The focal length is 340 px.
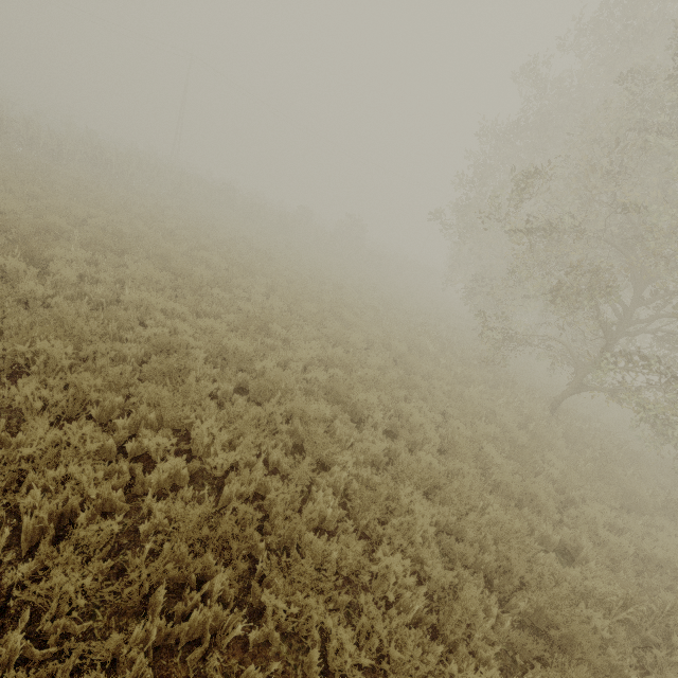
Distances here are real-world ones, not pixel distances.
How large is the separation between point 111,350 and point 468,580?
21.8 ft

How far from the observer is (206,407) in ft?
18.7

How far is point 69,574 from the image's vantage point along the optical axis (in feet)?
9.78

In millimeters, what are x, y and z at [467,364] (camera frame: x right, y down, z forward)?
(4880, 984, 12852)

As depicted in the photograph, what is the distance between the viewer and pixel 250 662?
3107 mm

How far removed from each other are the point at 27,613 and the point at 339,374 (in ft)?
20.1

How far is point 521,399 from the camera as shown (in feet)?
38.4

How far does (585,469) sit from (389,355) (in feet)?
19.4

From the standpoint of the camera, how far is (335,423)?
21.5ft

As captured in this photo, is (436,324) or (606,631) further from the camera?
(436,324)

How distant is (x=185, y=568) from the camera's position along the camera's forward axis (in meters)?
3.50

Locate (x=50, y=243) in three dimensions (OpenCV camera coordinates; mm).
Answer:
(-6906, -2293, 8109)

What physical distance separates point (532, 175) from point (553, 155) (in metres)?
13.2

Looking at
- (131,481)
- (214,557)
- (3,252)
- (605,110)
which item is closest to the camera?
(214,557)

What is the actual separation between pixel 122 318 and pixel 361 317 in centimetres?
803

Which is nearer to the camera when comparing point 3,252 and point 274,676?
point 274,676

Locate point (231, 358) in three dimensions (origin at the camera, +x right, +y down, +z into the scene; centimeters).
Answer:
(-231, 42, 730)

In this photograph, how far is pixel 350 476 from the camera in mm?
5535

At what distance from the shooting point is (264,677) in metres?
3.01

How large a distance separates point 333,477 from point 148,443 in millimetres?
2685

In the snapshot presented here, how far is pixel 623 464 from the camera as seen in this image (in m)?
9.66

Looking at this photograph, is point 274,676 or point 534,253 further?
point 534,253

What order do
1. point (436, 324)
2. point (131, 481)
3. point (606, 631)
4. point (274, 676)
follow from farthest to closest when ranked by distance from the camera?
point (436, 324) → point (606, 631) → point (131, 481) → point (274, 676)
